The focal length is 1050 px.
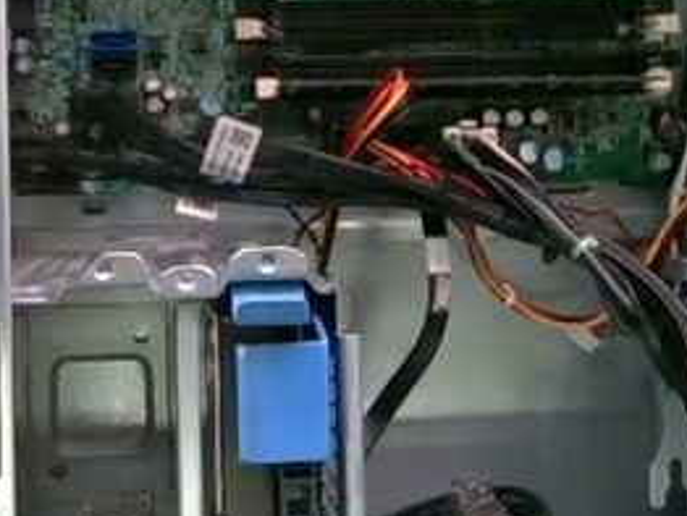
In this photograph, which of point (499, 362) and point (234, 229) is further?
point (499, 362)

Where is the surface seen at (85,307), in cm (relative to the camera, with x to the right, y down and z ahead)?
(-9.5, 1.8, 37.9)

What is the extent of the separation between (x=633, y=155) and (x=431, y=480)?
143 mm

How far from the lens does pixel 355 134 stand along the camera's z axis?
315 millimetres

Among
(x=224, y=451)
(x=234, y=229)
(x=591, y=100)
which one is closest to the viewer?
(x=224, y=451)

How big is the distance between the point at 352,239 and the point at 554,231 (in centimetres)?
9.2

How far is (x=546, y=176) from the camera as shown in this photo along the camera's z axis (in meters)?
0.389

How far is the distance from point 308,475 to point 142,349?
6.09 inches

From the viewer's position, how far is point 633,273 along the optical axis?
1.083 feet

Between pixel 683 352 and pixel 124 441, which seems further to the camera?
pixel 124 441

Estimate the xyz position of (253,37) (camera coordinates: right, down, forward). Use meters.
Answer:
(-0.031, -0.076, 0.352)

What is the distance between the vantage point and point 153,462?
0.389 m

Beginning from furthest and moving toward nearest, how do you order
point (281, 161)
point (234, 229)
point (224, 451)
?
1. point (234, 229)
2. point (281, 161)
3. point (224, 451)

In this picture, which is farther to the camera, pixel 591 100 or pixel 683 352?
pixel 591 100

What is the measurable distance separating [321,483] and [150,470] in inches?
6.23

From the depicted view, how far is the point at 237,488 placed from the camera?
242 millimetres

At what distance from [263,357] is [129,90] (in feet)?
0.514

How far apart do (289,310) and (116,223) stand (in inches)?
6.38

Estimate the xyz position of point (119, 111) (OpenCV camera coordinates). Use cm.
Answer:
(-6.9, -4.5, 31.3)

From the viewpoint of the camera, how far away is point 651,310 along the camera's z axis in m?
0.328

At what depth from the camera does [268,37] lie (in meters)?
0.356

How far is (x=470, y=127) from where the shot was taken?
1.191 feet

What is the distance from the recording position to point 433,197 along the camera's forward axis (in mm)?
319
